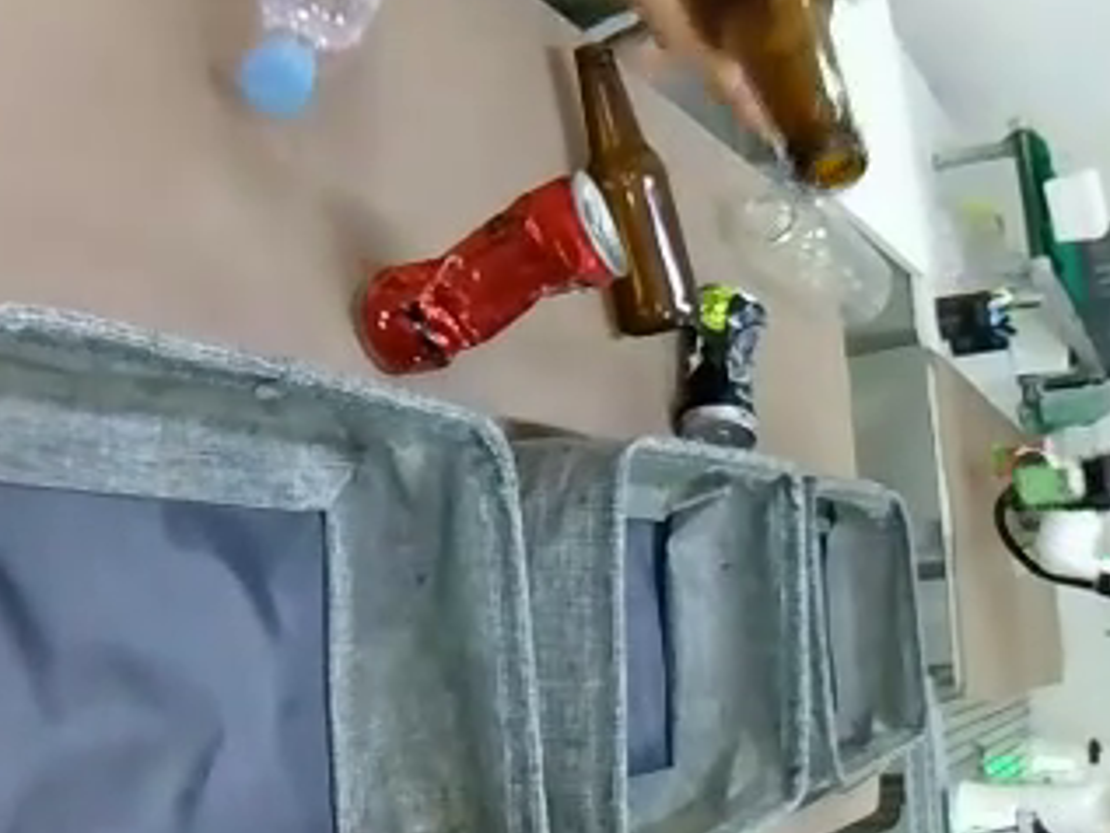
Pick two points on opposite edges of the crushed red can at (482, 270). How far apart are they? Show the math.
Actual size ≈ 4.5 cm
Edge pixels: (465, 235), (508, 323)
Size in pixels = sqrt((508 - 465)^2 + (323 - 235)^2) = 98 px
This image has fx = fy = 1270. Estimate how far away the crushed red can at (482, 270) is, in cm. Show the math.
Distance from the camera = focal length * actual size / size in pixels = 1270 * 4.5 / 98 = 58.3 cm
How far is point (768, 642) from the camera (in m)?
0.82
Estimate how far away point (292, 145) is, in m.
0.56
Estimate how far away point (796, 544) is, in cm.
80.6
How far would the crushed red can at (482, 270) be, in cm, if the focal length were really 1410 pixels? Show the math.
Distance from the camera = focal length * actual size / size in pixels = 1410 * 4.5 / 98 = 64.7 cm
